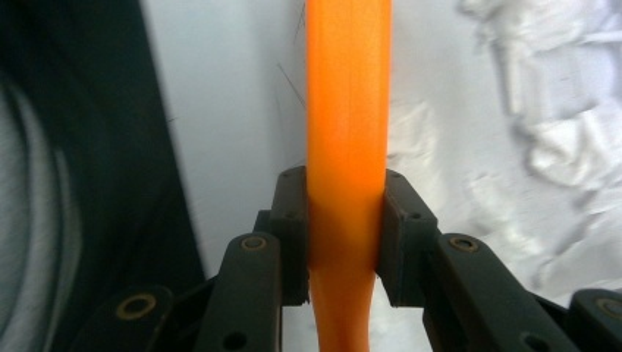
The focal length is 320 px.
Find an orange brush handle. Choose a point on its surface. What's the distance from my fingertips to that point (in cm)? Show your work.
Where the fingertips would meet: at (335, 194), depth: about 11.2 cm
Orange brush handle: at (348, 25), depth: about 7.8 cm
Forward = object depth - fingertip depth = 7.8 - 11.2 = -3.4 cm
Right of the fingertips: about 0.0 cm
Down from the fingertips: about -4.3 cm
Distance = sqrt(forward^2 + right^2 + down^2) = sqrt((-3.4)^2 + 0.0^2 + (-4.3)^2) = 5.5 cm
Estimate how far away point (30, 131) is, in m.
0.17
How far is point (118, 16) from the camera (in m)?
0.16
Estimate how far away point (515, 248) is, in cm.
15.9
